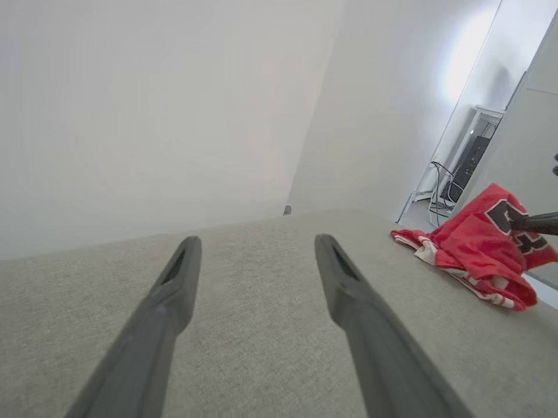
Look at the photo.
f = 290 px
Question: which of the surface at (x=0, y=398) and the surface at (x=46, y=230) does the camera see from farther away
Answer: The surface at (x=46, y=230), I'd say.

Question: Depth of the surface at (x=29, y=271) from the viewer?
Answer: Around 20.6 centimeters.

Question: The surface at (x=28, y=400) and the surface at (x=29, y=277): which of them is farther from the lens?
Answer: The surface at (x=29, y=277) is deeper.

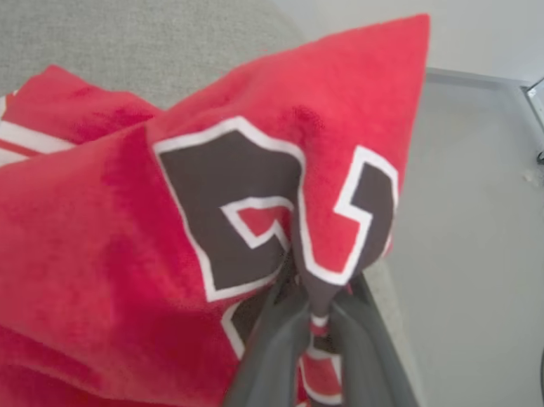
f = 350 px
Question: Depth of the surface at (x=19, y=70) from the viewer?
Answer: Around 21.9 centimeters.

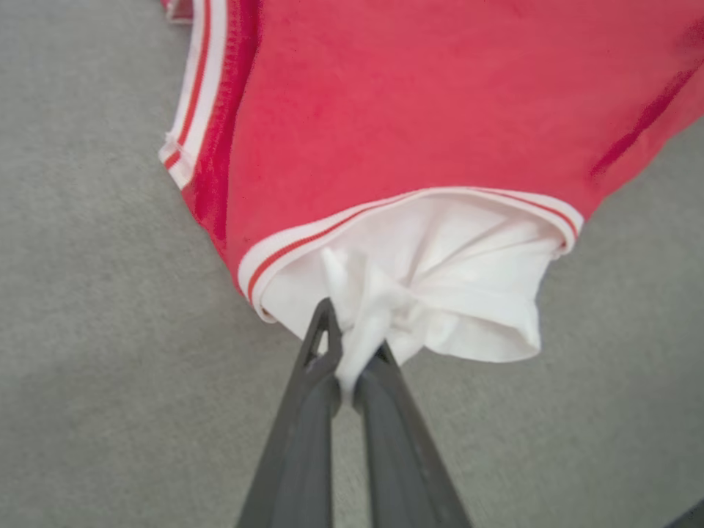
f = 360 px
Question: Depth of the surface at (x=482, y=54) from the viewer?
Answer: Around 20.7 centimeters.

